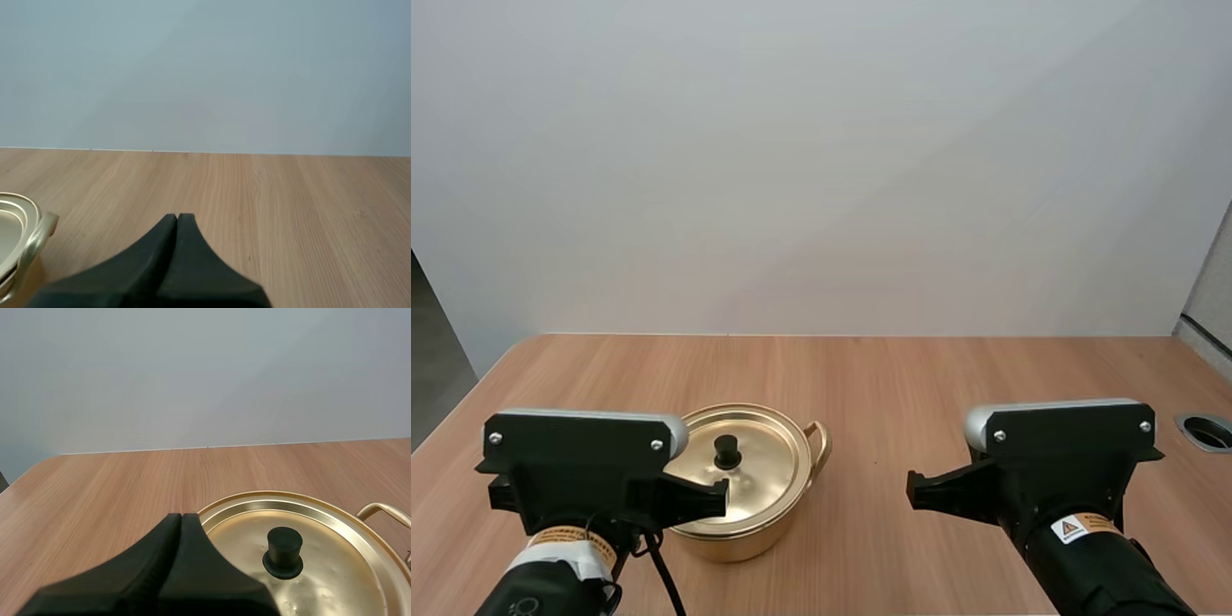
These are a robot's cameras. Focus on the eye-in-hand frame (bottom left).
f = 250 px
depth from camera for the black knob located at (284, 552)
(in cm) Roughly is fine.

about 16 centimetres

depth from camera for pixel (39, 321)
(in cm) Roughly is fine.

about 37 centimetres

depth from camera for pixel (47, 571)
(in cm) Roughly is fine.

about 27 centimetres

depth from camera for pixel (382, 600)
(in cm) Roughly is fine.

about 16 centimetres

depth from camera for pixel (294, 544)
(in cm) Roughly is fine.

about 17 centimetres

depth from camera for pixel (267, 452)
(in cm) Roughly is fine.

about 47 centimetres

